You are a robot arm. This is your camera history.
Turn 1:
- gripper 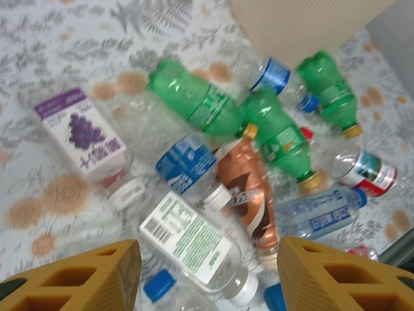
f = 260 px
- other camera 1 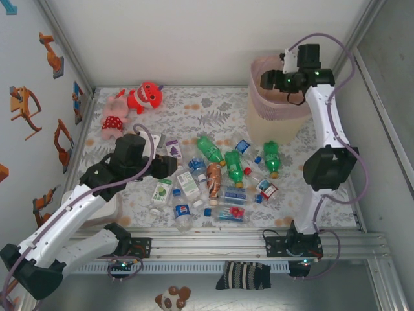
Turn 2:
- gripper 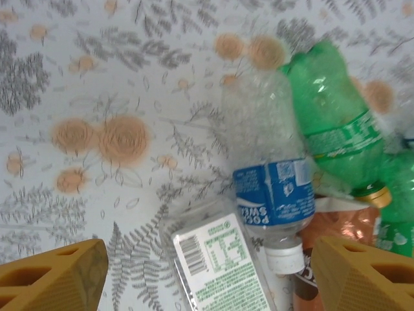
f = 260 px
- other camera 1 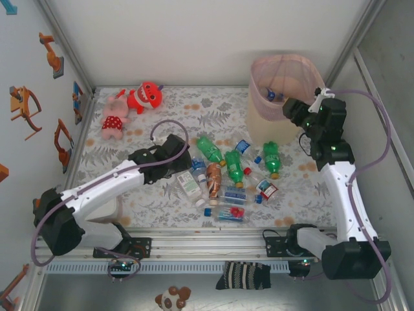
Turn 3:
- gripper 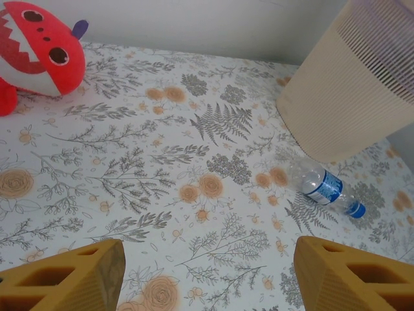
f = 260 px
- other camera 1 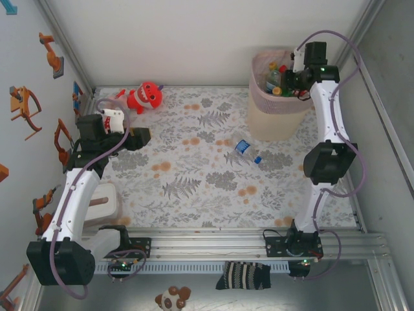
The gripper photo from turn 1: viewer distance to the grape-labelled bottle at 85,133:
27.3 cm
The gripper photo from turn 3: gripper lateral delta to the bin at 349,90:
24.0 cm right
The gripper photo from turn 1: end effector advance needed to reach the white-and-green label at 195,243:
13.7 cm
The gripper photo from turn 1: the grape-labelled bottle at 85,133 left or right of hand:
left
